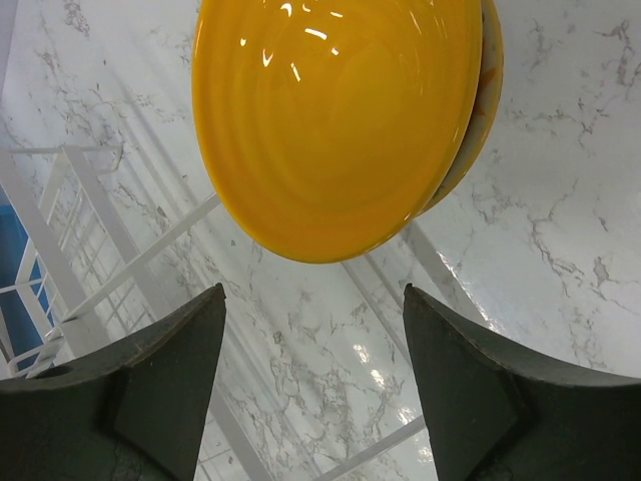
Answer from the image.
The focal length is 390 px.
Point (x=129, y=135) is how far from the camera?
approximately 36.5 cm
Point (x=60, y=376) is how far from the camera?
approximately 7.0 cm
Point (x=175, y=227) is how far from the camera?
approximately 34.9 cm
Point (x=288, y=459) is how far from the camera?
approximately 33.2 cm
